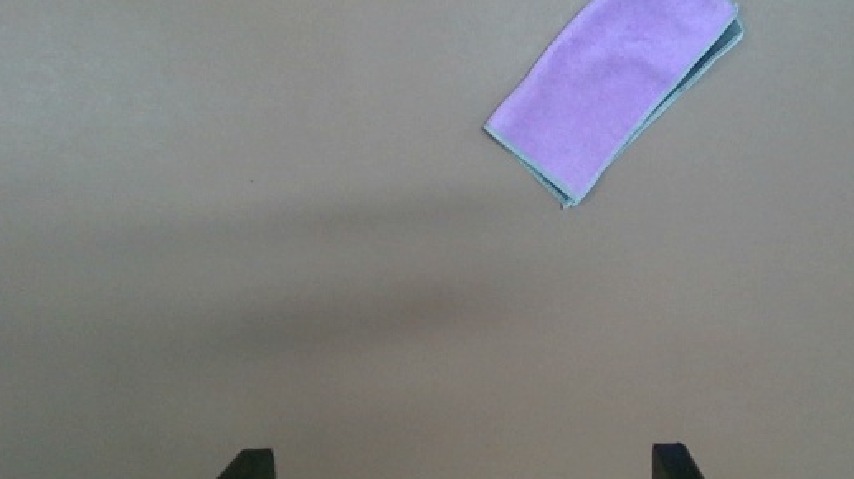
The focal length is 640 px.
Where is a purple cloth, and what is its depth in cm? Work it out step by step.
Location: (649, 33)
Edges: (569, 23), (660, 112)
Apparent span = √((660 − 569)² + (112 − 23)²) = 127 px
Real span ≈ 11.9 cm
Distance from the camera = focal length × real span ÷ apparent span = 640 × 11.9 ÷ 127 = 60.0 cm
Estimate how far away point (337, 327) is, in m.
0.644
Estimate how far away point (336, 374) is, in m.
0.652
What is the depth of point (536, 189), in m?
0.619
